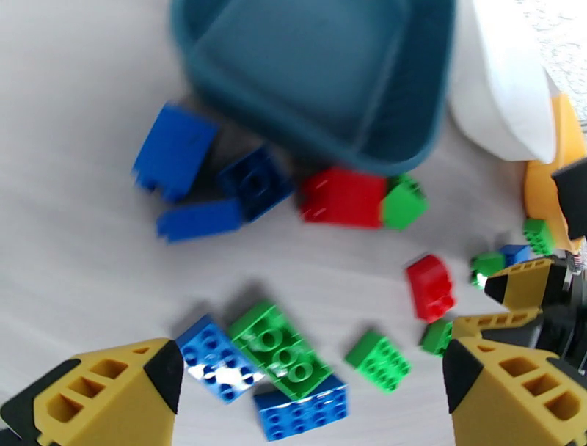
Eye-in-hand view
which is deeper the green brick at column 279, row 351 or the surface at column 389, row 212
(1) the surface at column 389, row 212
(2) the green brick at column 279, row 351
(1)
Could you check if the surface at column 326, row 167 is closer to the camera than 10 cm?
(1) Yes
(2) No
(2)
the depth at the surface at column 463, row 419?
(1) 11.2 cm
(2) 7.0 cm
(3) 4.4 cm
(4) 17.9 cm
(2)
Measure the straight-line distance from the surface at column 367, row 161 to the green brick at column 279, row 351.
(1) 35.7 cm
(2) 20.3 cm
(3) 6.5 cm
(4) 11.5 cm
(4)
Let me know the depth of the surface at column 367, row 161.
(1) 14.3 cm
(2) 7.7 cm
(1)
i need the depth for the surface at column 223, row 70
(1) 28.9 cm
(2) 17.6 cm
(2)
